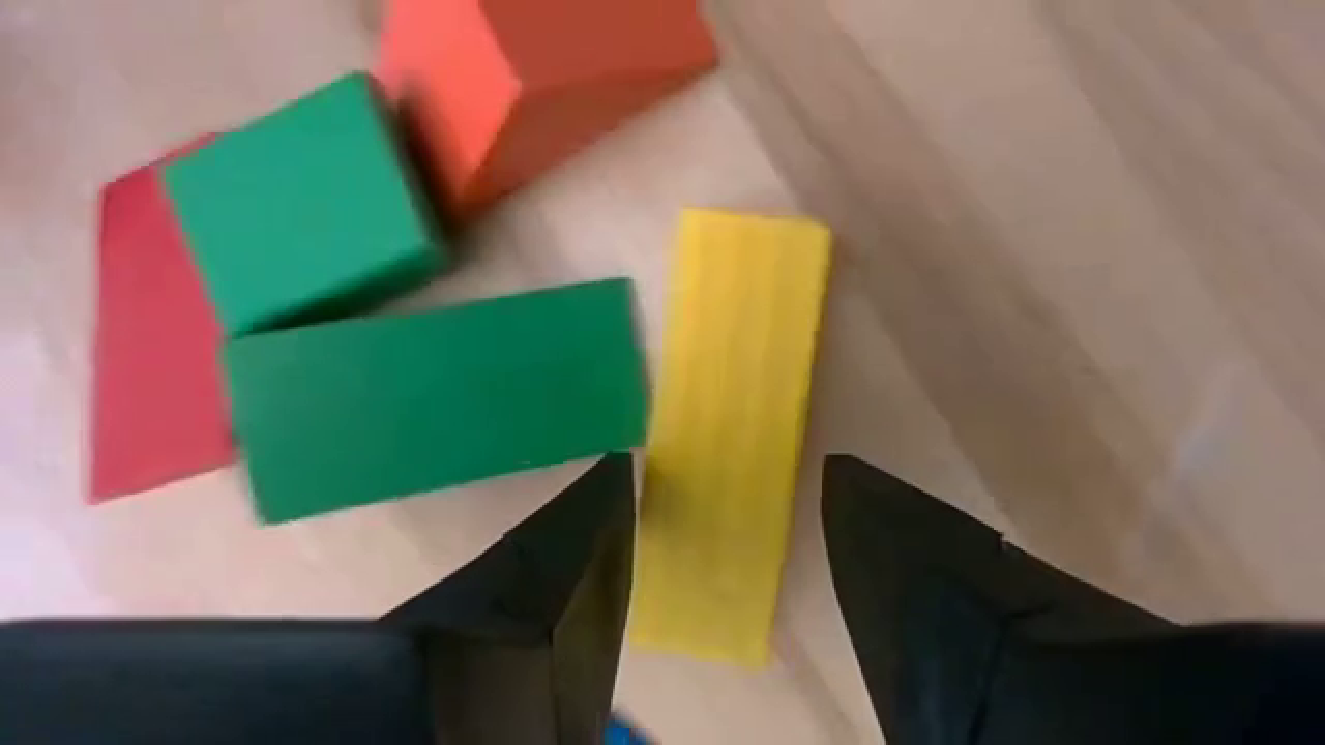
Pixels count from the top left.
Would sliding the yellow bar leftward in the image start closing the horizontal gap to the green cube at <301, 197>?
yes
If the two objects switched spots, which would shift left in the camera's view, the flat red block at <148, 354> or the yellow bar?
the yellow bar
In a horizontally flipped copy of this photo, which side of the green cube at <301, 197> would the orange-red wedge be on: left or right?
left
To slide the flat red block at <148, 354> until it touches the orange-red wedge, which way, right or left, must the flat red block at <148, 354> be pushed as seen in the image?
right
